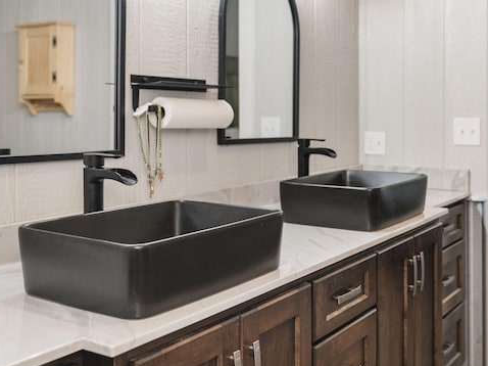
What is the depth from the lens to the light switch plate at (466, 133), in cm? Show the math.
Opposite edges: (452, 131), (480, 131)
True span parallel to the image plane ≈ 12.0 cm
Span in pixels = 480 − 452 = 28 px
Focal length ≈ 650 px
Depth = focal length × true span / span in pixels = 650 × 12.0 / 28 = 278.6 cm
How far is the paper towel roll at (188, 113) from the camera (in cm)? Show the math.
Opposite edges: (164, 113), (234, 113)
True span parallel to the image plane ≈ 20.4 cm
Span in pixels = 234 − 164 = 70 px
Depth = focal length × true span / span in pixels = 650 × 20.4 / 70 = 189.4 cm
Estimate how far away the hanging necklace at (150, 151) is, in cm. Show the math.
Opposite edges: (150, 104), (150, 198)
True span parallel to the image plane ≈ 27.0 cm
Span in pixels = 198 − 104 = 94 px
Depth = focal length × true span / span in pixels = 650 × 27.0 / 94 = 186.7 cm
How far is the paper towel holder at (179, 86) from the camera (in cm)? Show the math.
Opposite edges: (130, 87), (228, 87)
True span parallel to the image plane ≈ 27.5 cm
Span in pixels = 228 − 130 = 98 px
Depth = focal length × true span / span in pixels = 650 × 27.5 / 98 = 182.4 cm
